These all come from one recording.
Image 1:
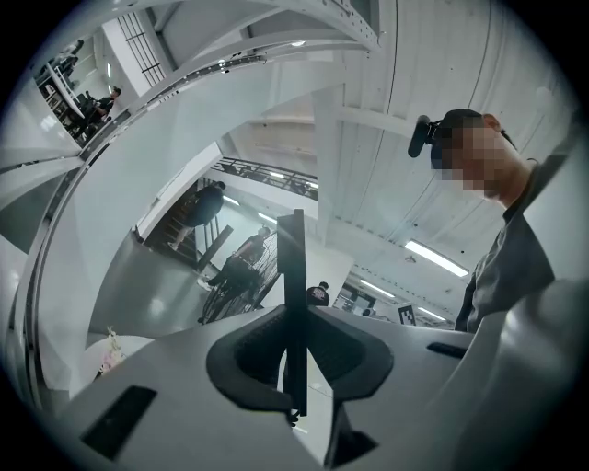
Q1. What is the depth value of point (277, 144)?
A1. Maybe 563 cm.

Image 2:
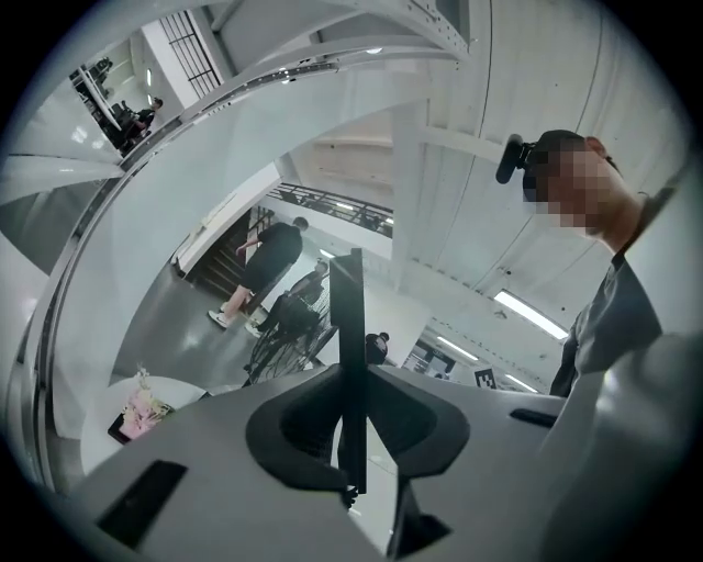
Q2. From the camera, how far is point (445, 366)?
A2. Around 445 cm.

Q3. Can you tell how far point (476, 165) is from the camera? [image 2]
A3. The camera is 111 cm from point (476, 165).

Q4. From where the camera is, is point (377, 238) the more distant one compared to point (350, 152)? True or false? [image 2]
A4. False.

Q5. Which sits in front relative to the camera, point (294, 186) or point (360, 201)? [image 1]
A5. Point (360, 201) is nearer.

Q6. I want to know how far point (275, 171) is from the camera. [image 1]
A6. It's roughly 417 cm from the lens.

